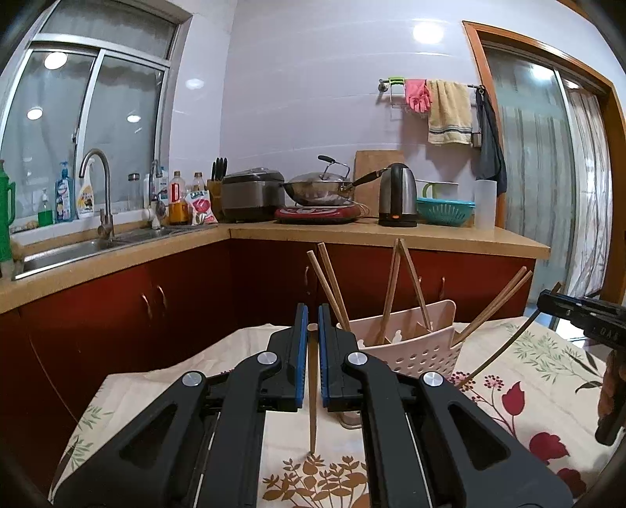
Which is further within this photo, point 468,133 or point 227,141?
point 227,141

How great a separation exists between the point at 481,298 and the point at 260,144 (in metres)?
1.409

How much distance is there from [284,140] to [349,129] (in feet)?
1.282

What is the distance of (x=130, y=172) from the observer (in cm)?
102.7

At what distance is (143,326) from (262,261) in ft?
1.545

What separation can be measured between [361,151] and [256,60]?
1.045 m

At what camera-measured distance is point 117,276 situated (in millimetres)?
449

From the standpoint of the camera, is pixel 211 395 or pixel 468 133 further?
pixel 468 133

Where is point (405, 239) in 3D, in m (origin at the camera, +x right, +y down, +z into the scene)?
(0.261, -0.037, 0.648)

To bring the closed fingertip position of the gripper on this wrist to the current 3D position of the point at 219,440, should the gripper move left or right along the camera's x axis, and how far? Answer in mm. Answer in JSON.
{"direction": "left", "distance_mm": 21}

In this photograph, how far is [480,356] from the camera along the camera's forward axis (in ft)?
1.192

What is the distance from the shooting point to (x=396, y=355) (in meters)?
0.233

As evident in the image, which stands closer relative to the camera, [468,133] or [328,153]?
[468,133]

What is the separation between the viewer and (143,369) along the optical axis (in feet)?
1.608

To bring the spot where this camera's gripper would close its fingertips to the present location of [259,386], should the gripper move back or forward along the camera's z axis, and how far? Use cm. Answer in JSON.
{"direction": "back", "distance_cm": 6.6}

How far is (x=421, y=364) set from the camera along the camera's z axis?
25.0cm

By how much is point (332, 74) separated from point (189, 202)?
1.061 m

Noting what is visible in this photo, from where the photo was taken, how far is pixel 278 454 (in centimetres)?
21.6

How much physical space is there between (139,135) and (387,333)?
1584mm

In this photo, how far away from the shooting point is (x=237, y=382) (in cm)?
6.3

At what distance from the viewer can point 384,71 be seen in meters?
1.017

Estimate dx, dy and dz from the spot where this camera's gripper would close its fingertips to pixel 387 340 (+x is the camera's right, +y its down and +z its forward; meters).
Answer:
(0.092, 0.076, 0.147)

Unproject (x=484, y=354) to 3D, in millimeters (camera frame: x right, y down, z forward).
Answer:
(349, 208, 369)

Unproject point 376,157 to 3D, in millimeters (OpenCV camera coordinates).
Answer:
(320, -483, 1132)

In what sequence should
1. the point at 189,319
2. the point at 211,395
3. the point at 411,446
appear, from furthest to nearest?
the point at 189,319, the point at 211,395, the point at 411,446

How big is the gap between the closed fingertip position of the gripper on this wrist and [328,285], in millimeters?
103

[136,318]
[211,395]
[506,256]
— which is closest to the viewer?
[211,395]
